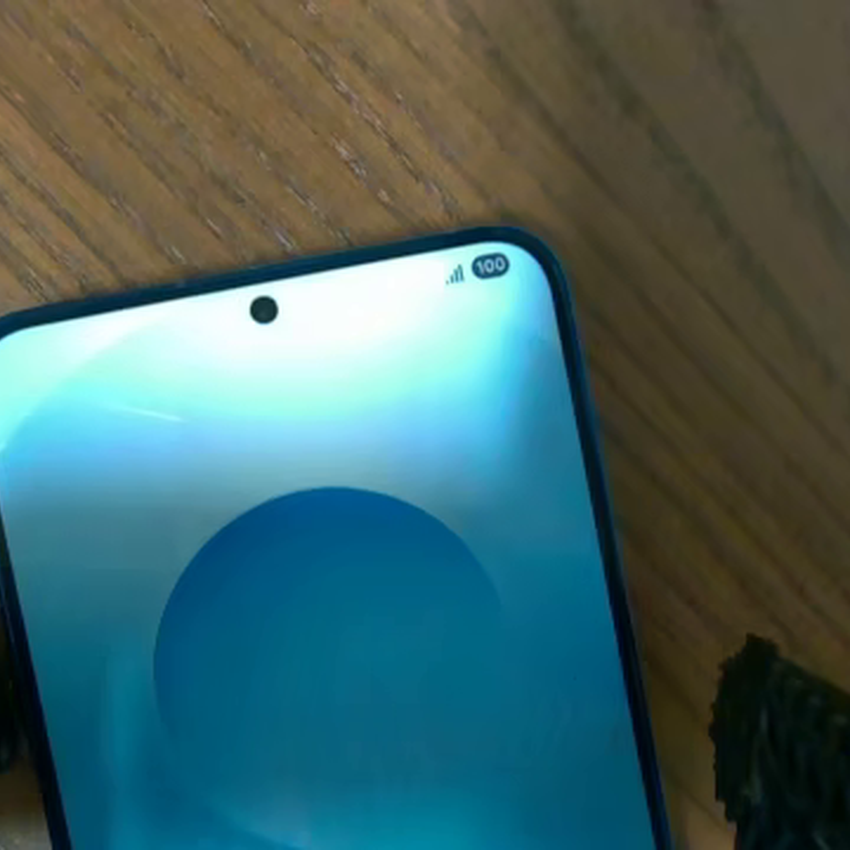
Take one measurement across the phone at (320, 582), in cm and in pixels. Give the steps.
Physical span ≈ 7.5 cm
Endpoints: (10, 639), (612, 529)
Span in the image = sqrt((612 - 10)^2 + (639 - 529)^2) = 612 px
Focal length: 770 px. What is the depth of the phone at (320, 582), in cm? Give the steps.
Depth = focal length * physical span / span in the image = 770 * 7.5 / 612 = 9.4 cm
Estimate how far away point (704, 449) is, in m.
0.10
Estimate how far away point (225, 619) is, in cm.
9.3
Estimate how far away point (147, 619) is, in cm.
9.2
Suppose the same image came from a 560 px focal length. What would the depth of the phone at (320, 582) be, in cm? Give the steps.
Depth = focal length * physical span / span in the image = 560 * 7.5 / 612 = 6.9 cm
